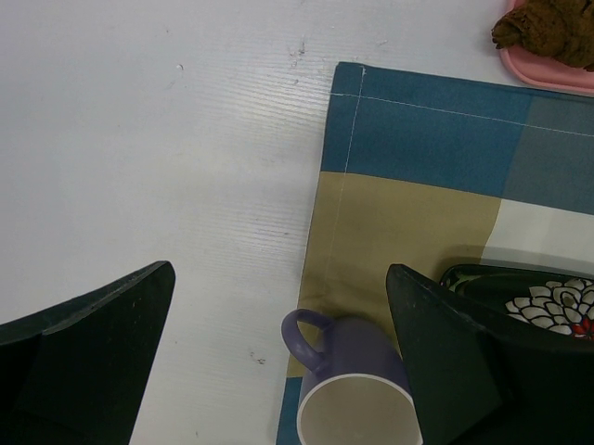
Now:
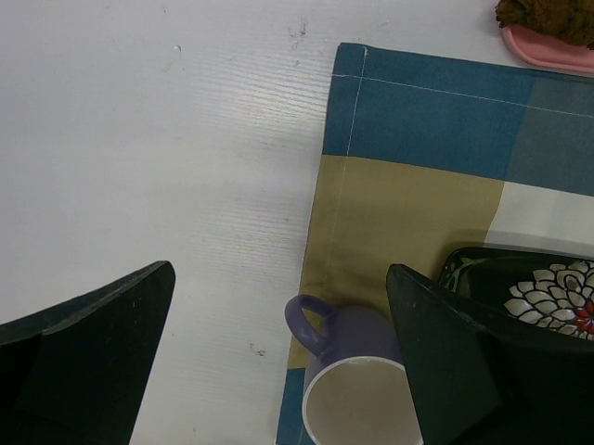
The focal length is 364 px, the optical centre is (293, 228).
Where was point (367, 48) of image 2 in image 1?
[364, 67]
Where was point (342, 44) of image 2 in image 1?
[340, 63]
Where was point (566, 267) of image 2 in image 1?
[562, 284]
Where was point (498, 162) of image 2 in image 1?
[495, 180]
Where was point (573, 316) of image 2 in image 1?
[569, 332]
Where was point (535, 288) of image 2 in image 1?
[531, 304]
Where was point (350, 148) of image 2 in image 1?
[348, 165]
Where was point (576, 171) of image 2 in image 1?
[574, 189]
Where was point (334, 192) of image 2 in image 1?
[332, 207]
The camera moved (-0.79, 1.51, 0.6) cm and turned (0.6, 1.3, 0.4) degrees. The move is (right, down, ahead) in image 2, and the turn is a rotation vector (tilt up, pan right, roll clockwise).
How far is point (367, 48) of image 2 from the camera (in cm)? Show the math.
Same point in image 1: (364, 67)
Lens distortion: small
With the camera's turn undone = (364, 67) rotated by (-0.6, -1.3, -0.4) degrees = (354, 72)
Disparity in y = 72 - 48 = 24 px
Pixels from centre = 72 - 228 = -156 px
Depth = (focal length * move down - pixels from centre * move ahead) / disparity = (364 * 1.51 - (-156) * 0.6) / 24 = (549.64 - (-93.6)) / 24 = 643.24 / 24 = 26.8 cm
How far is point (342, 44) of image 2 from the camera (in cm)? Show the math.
Same point in image 1: (340, 63)
Lens distortion: small
With the camera's turn undone = (340, 63) rotated by (-0.6, -1.3, -0.4) degrees = (330, 68)
Disparity in y = 68 - 44 = 24 px
Pixels from centre = 68 - 228 = -160 px
Depth = (focal length * move down - pixels from centre * move ahead) / disparity = (364 * 1.51 - (-160) * 0.6) / 24 = (549.64 - (-96)) / 24 = 645.64 / 24 = 26.9 cm
